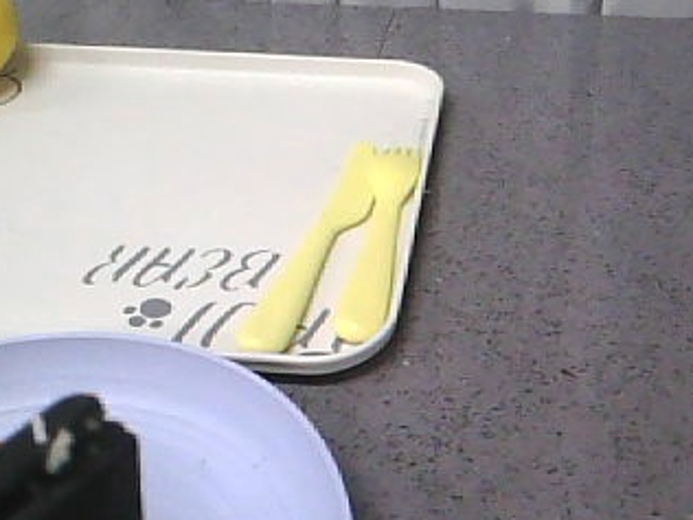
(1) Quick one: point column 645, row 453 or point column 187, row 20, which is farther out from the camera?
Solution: point column 187, row 20
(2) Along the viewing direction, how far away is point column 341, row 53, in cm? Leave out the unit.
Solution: 68.1
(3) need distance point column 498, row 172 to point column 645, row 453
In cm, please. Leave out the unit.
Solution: 20.0
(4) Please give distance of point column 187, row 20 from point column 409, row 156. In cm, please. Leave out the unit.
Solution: 24.8
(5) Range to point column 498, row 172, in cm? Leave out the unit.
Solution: 56.0
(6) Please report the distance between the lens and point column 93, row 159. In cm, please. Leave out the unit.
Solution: 58.5
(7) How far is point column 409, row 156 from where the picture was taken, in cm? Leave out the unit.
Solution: 55.5
